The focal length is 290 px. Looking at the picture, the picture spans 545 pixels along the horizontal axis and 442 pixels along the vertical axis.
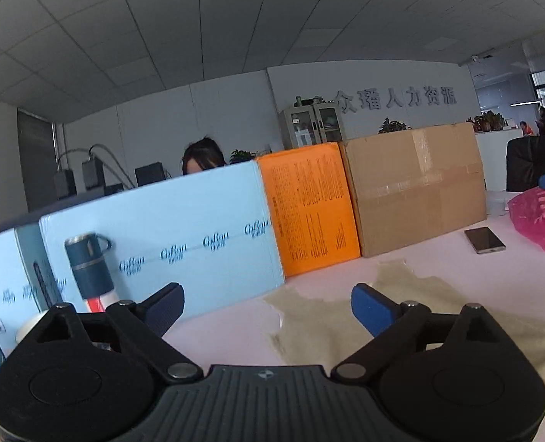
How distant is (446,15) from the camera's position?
2.496 metres

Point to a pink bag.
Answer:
[543, 214]

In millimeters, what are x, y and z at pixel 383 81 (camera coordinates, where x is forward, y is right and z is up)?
(4185, 1879, 2339)

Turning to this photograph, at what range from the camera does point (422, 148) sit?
629 mm

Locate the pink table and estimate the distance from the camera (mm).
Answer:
(227, 336), 454 mm

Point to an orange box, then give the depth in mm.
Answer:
(312, 206), 667 mm

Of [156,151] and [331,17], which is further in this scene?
[156,151]

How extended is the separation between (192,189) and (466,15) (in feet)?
13.957

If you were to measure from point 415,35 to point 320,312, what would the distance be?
4443 millimetres

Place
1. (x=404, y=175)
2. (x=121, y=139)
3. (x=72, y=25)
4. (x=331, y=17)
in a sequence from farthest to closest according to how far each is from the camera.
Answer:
(x=121, y=139), (x=331, y=17), (x=72, y=25), (x=404, y=175)

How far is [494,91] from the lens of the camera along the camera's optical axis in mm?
4274

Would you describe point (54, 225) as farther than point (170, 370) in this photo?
Yes

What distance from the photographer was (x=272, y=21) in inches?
101.25

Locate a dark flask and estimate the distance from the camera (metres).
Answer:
[89, 271], 0.400 metres

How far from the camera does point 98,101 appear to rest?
10.365 ft

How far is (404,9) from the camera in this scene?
95.86 inches

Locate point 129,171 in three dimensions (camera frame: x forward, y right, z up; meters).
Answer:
(3.785, -2.085, 0.722)

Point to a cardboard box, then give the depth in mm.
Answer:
(416, 187), 640 mm

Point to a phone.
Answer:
[485,240]

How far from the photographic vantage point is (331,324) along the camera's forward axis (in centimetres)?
40.3

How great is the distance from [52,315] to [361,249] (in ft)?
2.199

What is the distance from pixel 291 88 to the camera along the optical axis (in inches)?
157.50

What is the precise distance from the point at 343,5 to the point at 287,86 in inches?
67.80
